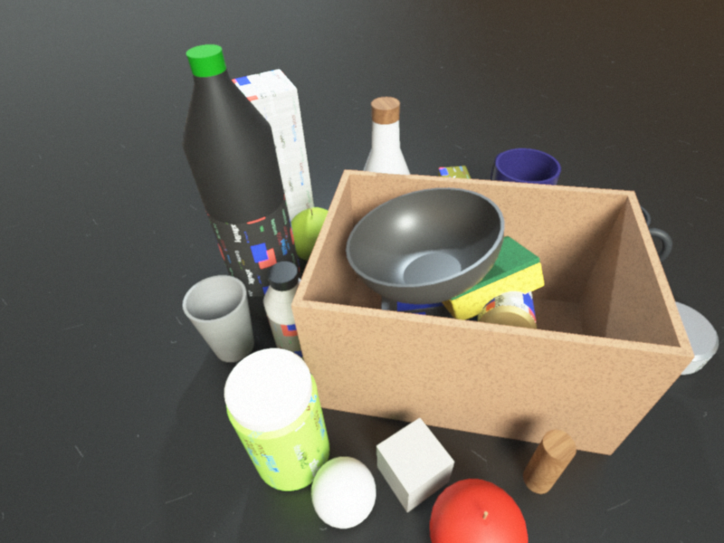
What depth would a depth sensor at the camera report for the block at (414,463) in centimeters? 39.5 centimeters
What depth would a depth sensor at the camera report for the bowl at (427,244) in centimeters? 48.3 centimeters
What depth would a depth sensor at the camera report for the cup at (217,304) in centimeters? 53.1 centimeters
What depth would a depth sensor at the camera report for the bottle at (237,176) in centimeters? 43.0 centimeters
